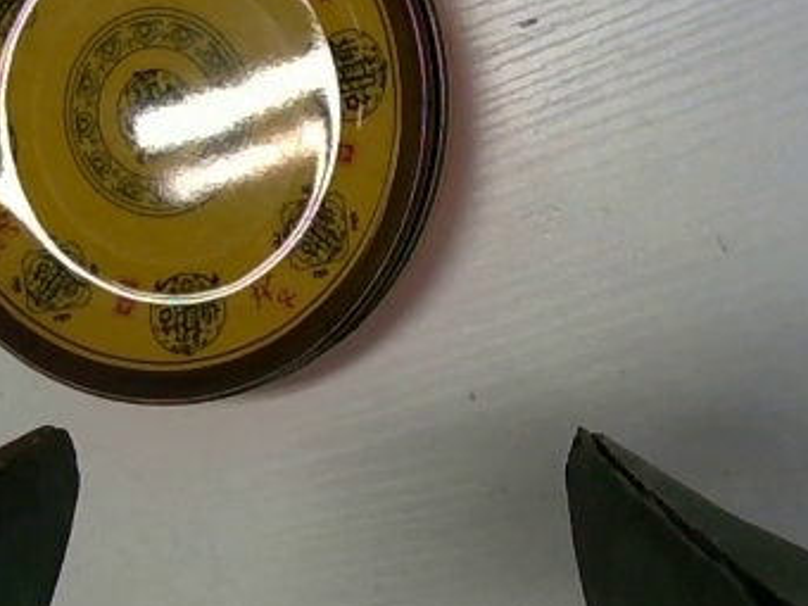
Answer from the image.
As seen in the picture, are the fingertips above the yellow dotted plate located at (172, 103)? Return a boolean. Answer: False
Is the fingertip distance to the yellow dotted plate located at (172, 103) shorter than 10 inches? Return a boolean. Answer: True
